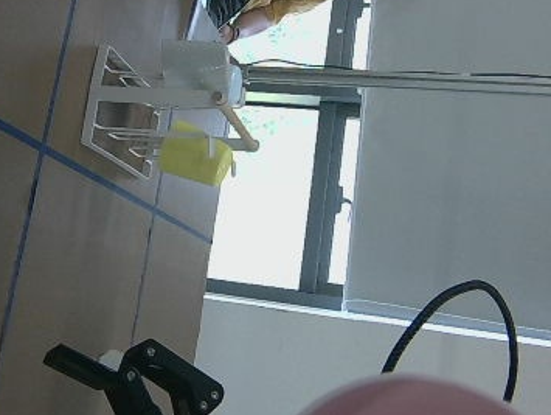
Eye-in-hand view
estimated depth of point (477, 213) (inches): 105
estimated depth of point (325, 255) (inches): 116
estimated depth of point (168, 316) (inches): 51
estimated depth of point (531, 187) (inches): 104
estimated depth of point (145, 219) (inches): 45
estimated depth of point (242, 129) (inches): 38
